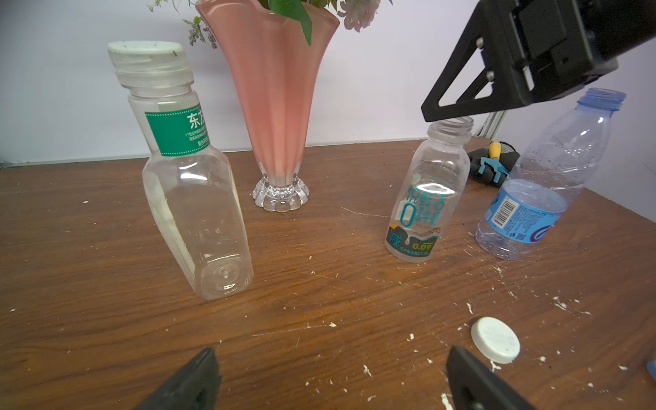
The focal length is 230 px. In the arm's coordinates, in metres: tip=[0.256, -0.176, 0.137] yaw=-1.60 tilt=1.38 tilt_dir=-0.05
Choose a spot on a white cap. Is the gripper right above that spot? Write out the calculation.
White cap: at (495, 339)
Going straight down, the gripper lands: below the picture
Offset right in the picture ≈ 0.178 m
Offset up in the picture ≈ 0.067 m
Picture right, in the arm's axes = (cos(yaw), sin(yaw)) = (cos(-1.60), sin(-1.60)) = (-0.029, -1.000)
Picture up, in the arm's axes = (-sin(yaw), cos(yaw)) = (1.000, -0.029)
Move = offset right × picture right + offset up × picture up = 0.178 × (-0.029, -1.000) + 0.067 × (1.000, -0.029) = (0.062, -0.180) m
Target = tip + move = (0.256, -0.176) + (0.062, -0.180) = (0.318, -0.356) m
Distance to move = √(0.062² + (-0.180)²) = 0.190 m
Lined up (within 0.02 m)? 0.190 ≥ 0.02, so no
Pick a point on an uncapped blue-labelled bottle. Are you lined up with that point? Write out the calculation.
Uncapped blue-labelled bottle: at (532, 199)
Going straight down, the gripper lands: below the picture
Offset right in the picture ≈ 0.242 m
Offset up in the picture ≈ 0.182 m
Picture right, in the arm's axes = (cos(yaw), sin(yaw)) = (cos(-1.60), sin(-1.60)) = (-0.029, -1.000)
Picture up, in the arm's axes = (-sin(yaw), cos(yaw)) = (1.000, -0.029)
Move = offset right × picture right + offset up × picture up = 0.242 × (-0.029, -1.000) + 0.182 × (1.000, -0.029) = (0.175, -0.247) m
Target = tip + move = (0.256, -0.176) + (0.175, -0.247) = (0.431, -0.423) m
Distance to move = √(0.175² + (-0.247)²) = 0.303 m
Lined up (within 0.02 m)? 0.303 ≥ 0.02, so no
